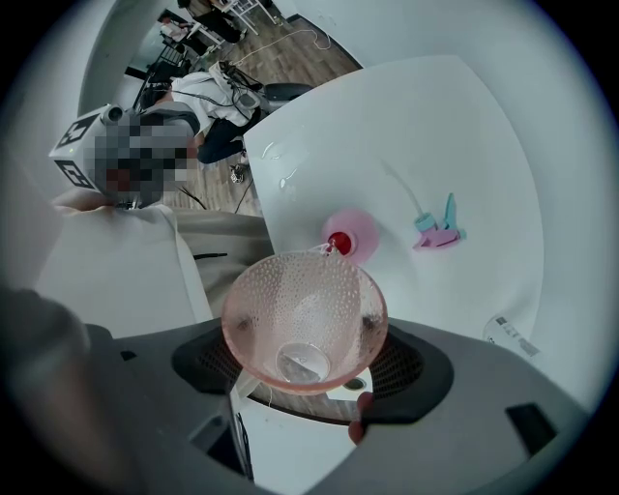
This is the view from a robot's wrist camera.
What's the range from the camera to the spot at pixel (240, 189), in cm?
Roughly 133.8 centimetres.
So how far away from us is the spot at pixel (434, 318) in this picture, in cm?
About 21.2 centimetres.
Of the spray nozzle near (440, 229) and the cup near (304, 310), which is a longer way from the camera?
Probably the spray nozzle.
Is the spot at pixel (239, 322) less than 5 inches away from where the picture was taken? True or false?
True
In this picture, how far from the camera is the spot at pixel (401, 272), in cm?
The spot at pixel (401, 272) sits about 23.2 centimetres away.
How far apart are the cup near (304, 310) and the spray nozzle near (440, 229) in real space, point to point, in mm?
Roughly 244 millimetres in a straight line.
